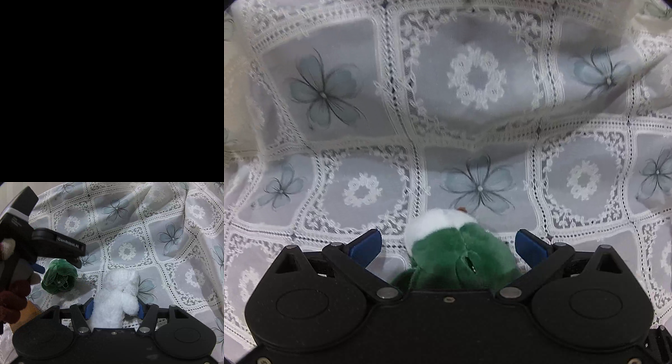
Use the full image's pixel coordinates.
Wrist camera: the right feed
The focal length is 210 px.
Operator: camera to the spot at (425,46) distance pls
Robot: 12 cm from the camera.
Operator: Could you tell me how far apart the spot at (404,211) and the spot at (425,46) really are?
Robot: The distance is about 14 cm.
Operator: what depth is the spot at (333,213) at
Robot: Approximately 18 cm.
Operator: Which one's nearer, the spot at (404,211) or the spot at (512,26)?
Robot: That would be the spot at (512,26).
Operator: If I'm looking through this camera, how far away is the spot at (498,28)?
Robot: The camera is 12 cm from the spot at (498,28).
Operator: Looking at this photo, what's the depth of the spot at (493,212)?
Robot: It's roughly 19 cm from the lens.
